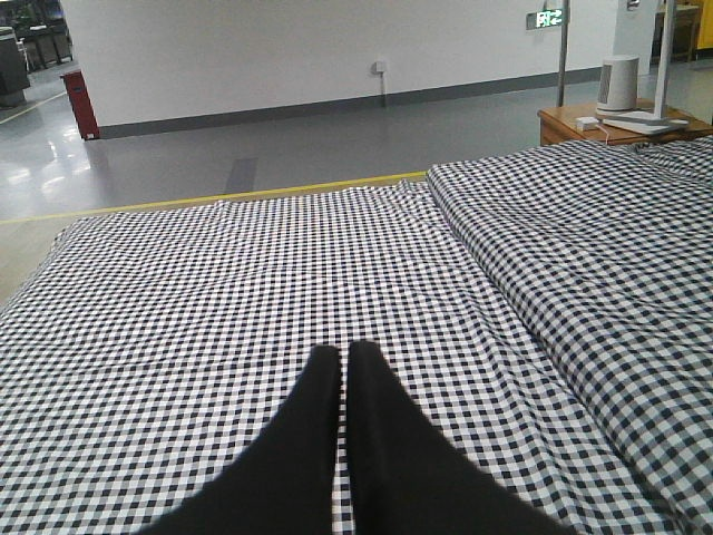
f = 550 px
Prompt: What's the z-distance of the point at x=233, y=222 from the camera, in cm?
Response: Around 141.0 centimeters

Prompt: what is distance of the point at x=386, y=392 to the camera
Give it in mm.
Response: Around 94 millimeters

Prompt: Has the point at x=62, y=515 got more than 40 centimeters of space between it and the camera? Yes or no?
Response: Yes

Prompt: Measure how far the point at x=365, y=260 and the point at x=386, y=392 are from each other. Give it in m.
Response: Around 1.047 meters

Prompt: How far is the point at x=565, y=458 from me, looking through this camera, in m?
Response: Around 0.644 meters

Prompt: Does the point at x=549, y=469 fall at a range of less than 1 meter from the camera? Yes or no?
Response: Yes

